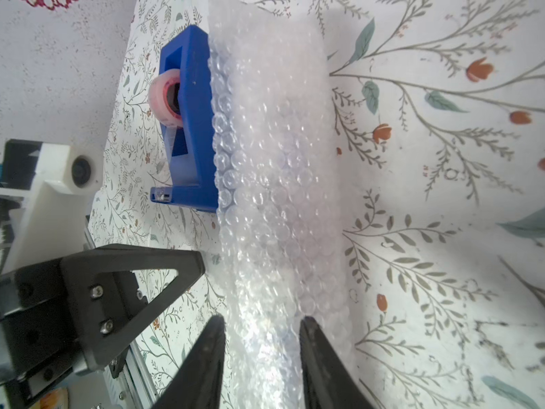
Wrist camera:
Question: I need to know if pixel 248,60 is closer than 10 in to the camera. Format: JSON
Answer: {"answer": true}

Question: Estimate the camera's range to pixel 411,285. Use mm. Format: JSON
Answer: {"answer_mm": 141}

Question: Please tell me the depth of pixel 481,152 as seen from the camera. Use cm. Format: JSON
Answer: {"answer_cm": 12.6}

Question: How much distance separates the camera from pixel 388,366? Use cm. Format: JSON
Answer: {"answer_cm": 14.6}

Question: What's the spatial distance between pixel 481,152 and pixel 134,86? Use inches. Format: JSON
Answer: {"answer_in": 20.8}

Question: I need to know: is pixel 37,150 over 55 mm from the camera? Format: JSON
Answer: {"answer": true}

